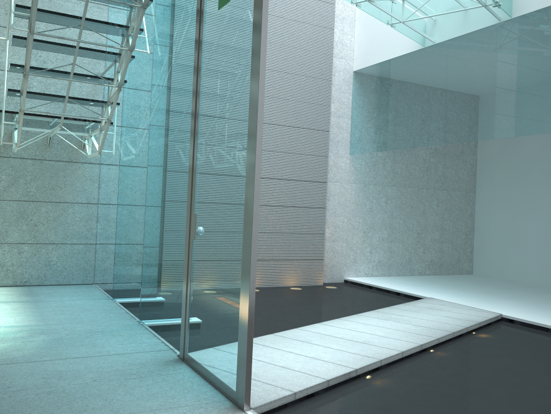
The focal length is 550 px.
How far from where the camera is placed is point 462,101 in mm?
5370

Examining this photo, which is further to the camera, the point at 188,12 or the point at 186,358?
the point at 188,12

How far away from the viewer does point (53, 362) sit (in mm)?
2897

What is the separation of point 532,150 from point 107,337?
608 cm

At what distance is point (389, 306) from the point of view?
5003 mm

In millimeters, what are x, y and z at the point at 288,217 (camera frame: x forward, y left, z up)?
(6423, -153, -119)

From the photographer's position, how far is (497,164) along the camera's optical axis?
25.5ft

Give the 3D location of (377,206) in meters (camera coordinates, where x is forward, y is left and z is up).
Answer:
(7.25, -1.35, 0.00)

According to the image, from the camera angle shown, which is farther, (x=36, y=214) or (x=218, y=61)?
(x=36, y=214)

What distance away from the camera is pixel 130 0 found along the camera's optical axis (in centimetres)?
352

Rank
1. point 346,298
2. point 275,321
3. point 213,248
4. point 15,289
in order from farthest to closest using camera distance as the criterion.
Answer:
point 346,298 > point 15,289 > point 275,321 > point 213,248

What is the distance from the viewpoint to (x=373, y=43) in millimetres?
6678

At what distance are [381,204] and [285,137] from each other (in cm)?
175

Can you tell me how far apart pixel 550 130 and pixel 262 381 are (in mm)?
3297

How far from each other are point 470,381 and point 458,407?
1.54 feet

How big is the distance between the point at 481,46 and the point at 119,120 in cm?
343

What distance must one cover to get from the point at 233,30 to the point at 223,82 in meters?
0.25

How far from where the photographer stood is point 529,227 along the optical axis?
7264mm

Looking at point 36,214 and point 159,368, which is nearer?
point 159,368

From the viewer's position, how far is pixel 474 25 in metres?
5.26

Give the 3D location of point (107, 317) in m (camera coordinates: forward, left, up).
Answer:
(4.04, 1.22, -0.80)

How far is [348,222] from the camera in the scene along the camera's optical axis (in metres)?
7.04

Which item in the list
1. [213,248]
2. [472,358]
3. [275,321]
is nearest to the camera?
[213,248]
